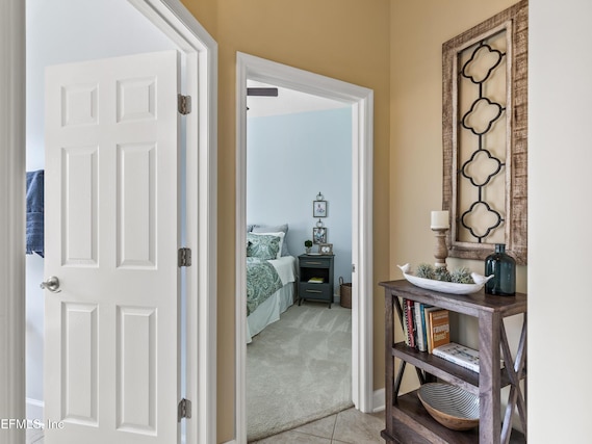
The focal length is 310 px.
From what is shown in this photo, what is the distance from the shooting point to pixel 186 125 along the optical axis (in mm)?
1503

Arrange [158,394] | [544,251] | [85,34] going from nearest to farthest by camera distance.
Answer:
[544,251]
[158,394]
[85,34]

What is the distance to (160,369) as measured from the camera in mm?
1482

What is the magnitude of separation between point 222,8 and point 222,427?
2.18 meters

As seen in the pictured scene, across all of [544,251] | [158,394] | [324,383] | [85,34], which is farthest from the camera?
[324,383]

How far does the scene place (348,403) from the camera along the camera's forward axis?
2.14 meters

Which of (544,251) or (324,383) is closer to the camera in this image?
(544,251)

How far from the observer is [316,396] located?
88.0 inches

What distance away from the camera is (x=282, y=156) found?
5272 mm

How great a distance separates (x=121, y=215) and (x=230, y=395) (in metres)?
1.10

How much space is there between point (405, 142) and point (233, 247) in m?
1.33

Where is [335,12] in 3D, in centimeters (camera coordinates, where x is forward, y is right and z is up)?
(197, 25, 133)

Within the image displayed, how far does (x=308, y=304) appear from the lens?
15.5 ft

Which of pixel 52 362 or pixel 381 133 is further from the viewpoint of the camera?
pixel 381 133

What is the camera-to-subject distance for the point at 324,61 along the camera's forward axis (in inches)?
75.4

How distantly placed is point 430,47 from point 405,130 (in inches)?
19.6

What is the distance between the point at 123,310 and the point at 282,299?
2942mm

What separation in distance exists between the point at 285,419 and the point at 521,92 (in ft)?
7.33

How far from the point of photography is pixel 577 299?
1.78 ft

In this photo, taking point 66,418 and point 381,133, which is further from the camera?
point 381,133

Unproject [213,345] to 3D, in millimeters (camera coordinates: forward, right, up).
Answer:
(1494, -407, -610)

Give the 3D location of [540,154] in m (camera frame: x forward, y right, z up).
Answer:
(0.59, 0.45, 0.13)

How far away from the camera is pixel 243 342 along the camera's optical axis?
1.66m
